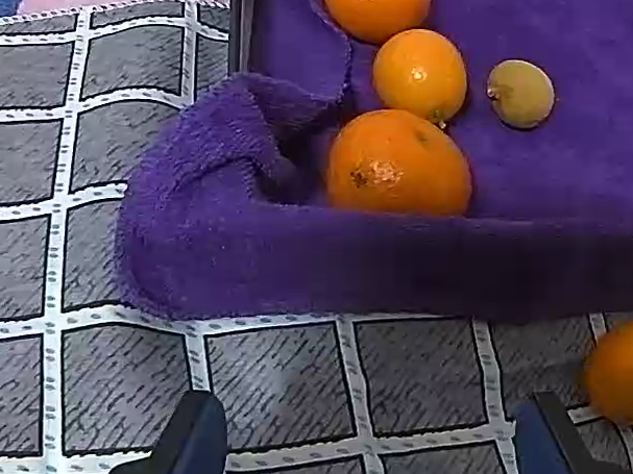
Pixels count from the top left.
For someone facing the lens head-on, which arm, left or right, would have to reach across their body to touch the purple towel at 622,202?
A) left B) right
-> B) right
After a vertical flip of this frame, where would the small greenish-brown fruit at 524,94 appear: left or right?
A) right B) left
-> A) right
